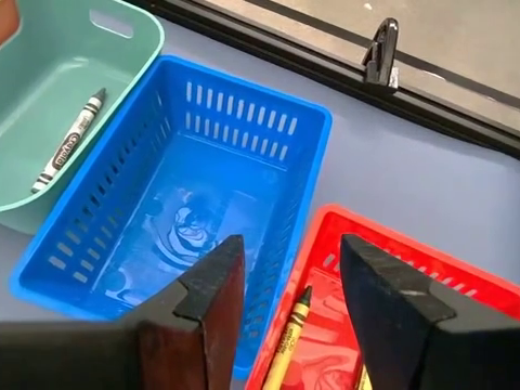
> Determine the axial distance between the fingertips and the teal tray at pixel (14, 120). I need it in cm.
14.7 cm
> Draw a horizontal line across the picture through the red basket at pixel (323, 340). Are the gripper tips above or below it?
above
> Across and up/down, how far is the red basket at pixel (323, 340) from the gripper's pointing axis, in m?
0.025 m to the right, then 0.094 m down
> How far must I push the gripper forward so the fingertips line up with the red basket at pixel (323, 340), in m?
0.064 m
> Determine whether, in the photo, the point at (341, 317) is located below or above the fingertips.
below
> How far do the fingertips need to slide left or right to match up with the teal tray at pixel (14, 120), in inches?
7.1 in to the left
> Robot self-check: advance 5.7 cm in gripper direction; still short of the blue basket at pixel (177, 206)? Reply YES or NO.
YES
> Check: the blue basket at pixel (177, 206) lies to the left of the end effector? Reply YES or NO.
YES
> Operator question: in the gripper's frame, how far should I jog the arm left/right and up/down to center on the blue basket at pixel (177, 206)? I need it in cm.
6.6 cm to the left, then 3.2 cm down
